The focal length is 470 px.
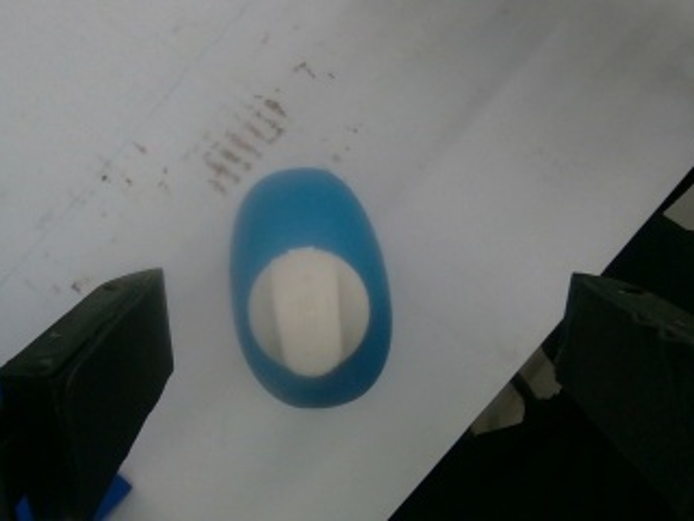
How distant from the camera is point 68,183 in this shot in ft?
1.009

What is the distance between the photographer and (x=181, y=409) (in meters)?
0.308

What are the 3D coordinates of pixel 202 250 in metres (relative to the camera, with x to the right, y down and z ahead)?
(-0.098, -0.007, 0.312)

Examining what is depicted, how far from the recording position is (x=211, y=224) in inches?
12.33

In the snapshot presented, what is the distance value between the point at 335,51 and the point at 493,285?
7.58 inches

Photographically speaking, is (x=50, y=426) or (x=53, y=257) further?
(x=53, y=257)

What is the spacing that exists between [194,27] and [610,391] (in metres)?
0.333

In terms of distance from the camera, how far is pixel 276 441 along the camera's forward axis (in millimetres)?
312

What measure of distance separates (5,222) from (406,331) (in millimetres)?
282

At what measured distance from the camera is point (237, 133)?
0.316 meters

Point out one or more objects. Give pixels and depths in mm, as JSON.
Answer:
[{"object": "white cap", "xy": [306, 311], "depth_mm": 118}]

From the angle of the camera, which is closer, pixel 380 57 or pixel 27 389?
pixel 27 389

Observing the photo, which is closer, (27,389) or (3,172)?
(27,389)

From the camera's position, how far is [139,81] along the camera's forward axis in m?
0.313

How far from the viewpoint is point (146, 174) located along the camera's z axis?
31.1cm

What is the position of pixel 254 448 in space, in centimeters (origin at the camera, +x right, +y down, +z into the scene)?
(-6.2, 12.5, 31.0)

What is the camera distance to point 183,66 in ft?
1.036

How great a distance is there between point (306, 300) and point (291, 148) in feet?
0.718
